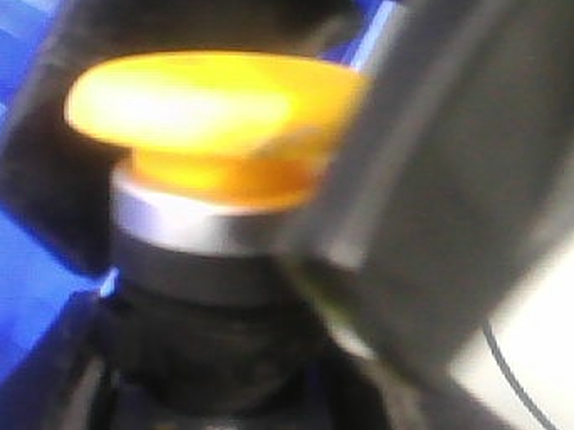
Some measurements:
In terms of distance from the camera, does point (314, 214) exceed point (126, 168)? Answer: No.
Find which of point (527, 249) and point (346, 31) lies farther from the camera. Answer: Point (346, 31).
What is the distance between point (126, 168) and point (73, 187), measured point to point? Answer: 2.2 cm.
